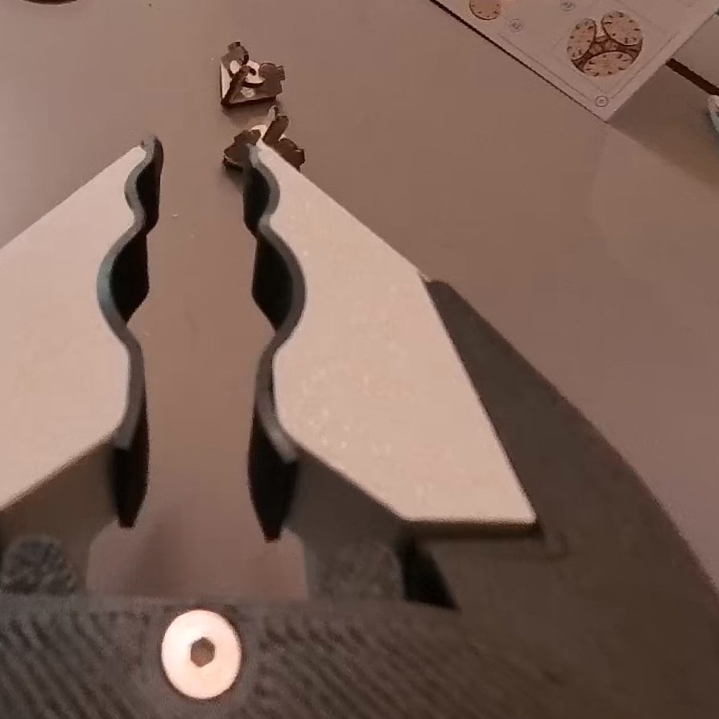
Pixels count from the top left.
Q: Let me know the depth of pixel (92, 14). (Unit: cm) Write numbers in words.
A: Twenty-five centimetres.
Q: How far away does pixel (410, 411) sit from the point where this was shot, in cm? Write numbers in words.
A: Eight centimetres.
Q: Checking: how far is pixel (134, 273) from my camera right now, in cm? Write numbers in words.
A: Ten centimetres.
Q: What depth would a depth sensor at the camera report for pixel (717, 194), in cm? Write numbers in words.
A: Forty centimetres.
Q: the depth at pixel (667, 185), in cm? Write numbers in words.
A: Thirty-nine centimetres.
